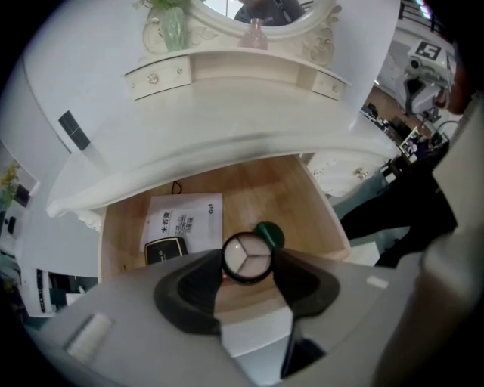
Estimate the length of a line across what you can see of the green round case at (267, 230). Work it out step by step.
Actual size ≈ 5.6 cm
Opposite edges: (258, 222), (284, 245)
Size in the image = √((284 - 258)² + (245 - 222)²) = 35 px
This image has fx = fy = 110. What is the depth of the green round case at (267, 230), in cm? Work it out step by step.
Depth = focal length × actual size / size in the image = 110 × 5.6 / 35 = 17.6 cm
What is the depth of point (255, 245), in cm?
10.2
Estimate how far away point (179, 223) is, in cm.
18.6
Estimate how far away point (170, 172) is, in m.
0.08
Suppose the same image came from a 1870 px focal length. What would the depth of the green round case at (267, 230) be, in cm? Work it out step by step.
Depth = focal length × actual size / size in the image = 1870 × 5.6 / 35 = 299.2 cm
